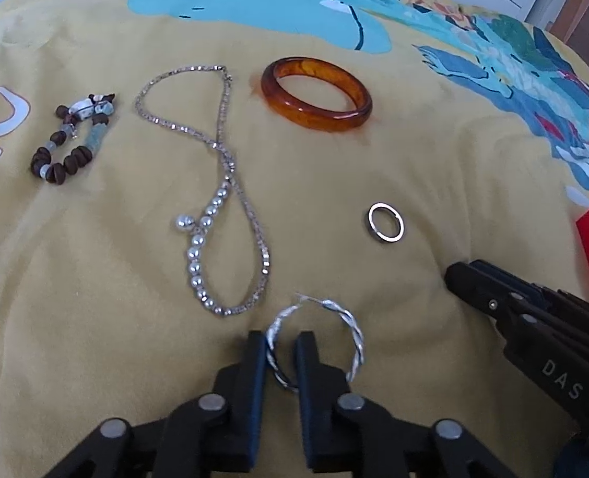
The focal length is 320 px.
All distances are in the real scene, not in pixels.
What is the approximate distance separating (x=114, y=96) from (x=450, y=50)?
1.412 ft

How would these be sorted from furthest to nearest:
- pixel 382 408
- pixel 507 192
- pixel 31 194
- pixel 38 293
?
pixel 507 192, pixel 31 194, pixel 38 293, pixel 382 408

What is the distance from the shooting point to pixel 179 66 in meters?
0.190

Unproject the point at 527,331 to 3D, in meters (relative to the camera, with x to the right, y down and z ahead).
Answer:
(0.086, 0.032, 0.091)

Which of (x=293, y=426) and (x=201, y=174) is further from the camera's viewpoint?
(x=201, y=174)

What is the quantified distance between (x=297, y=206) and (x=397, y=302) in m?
0.061

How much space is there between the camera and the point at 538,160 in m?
0.243

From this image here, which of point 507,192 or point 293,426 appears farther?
point 507,192

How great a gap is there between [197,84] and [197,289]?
137 millimetres

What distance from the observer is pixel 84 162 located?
0.134m

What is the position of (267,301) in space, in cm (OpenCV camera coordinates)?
(-1.0, 2.3, 11.7)

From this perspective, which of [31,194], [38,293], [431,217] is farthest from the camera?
[431,217]

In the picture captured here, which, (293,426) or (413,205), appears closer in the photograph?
(293,426)

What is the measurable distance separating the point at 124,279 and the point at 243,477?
8.2cm

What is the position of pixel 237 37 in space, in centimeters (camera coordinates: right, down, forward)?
(-4.5, -16.8, 22.5)

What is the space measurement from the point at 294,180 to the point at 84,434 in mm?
140

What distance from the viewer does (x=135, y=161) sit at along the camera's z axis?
141mm

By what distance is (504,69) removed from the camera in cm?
42.6

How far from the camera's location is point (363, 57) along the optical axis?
0.256m

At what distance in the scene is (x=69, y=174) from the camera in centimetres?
12.8

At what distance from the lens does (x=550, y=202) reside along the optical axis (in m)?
0.210

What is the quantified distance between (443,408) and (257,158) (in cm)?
14.3

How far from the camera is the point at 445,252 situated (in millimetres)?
152
